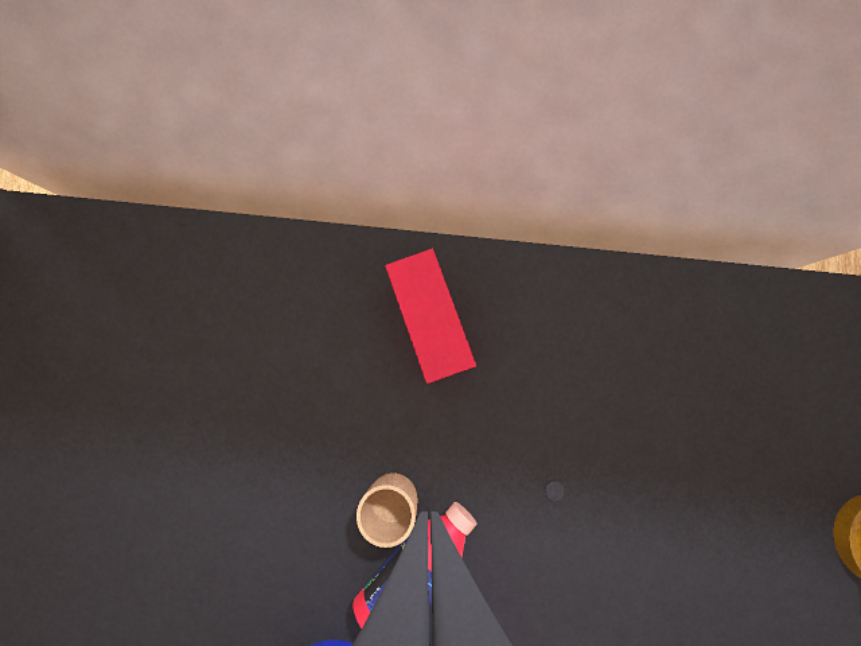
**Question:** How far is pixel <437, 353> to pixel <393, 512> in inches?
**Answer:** 7.2

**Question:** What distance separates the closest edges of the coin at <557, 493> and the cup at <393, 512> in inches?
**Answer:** 5.4

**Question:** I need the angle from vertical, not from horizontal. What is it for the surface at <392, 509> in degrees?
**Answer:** 90

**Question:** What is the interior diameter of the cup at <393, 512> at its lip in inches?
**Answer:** 1.9

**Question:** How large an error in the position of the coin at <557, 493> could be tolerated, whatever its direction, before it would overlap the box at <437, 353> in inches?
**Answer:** 5.8

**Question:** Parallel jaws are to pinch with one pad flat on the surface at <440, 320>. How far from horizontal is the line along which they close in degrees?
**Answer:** 90

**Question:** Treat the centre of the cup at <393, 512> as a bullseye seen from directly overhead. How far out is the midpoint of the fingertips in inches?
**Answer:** 3.9

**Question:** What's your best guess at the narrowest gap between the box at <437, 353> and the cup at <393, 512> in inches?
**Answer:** 4.0

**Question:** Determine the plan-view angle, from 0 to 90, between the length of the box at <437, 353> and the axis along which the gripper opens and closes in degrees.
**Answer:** 71

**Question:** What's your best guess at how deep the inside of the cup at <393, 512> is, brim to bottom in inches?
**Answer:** 2.1

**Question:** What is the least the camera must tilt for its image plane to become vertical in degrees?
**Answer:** 82

